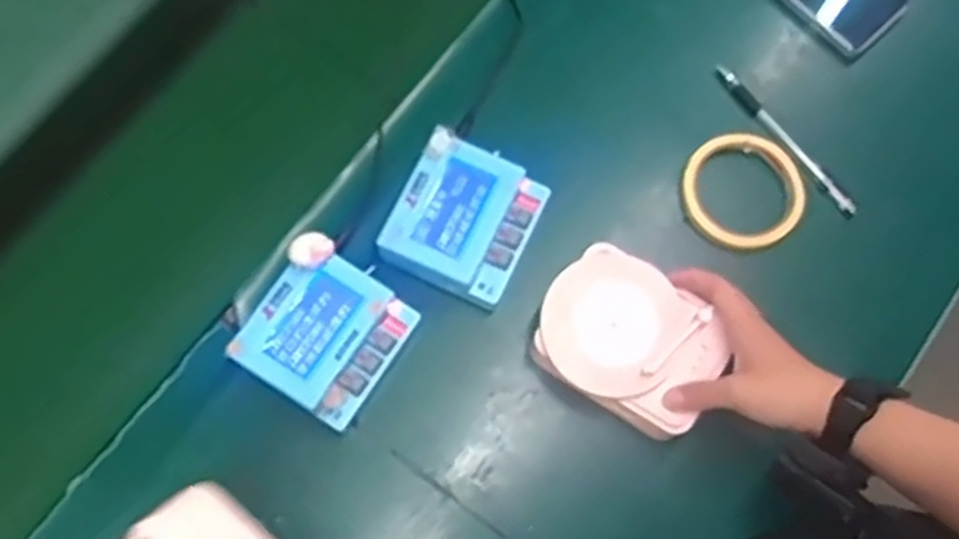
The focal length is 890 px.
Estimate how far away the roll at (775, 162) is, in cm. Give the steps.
Edge pixels: (680, 191), (806, 191)
Actual span ≈ 10.1 cm
Apparent span = 806 − 680 = 126 px
Distance from the camera = focal length × actual span / apparent span = 890 × 10.1 / 126 = 71.3 cm
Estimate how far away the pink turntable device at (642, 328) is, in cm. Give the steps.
Edge pixels: (554, 278), (715, 379)
Actual span ≈ 13.6 cm
Apparent span = √((715 − 554)² + (379 − 278)²) = 190 px
Distance from the camera = focal length × actual span / apparent span = 890 × 13.6 / 190 = 63.7 cm
